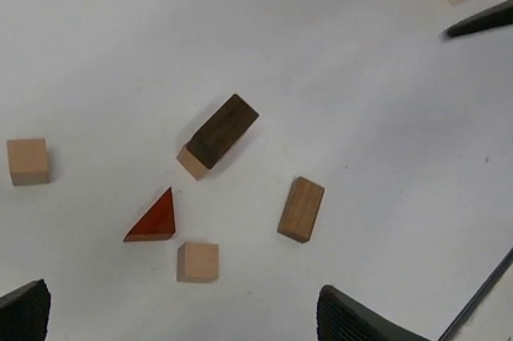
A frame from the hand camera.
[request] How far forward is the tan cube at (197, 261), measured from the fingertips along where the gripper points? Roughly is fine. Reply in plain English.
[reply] Looking down the gripper's axis, the fingertips are behind the tan cube at (197, 261) by 0.16 meters.
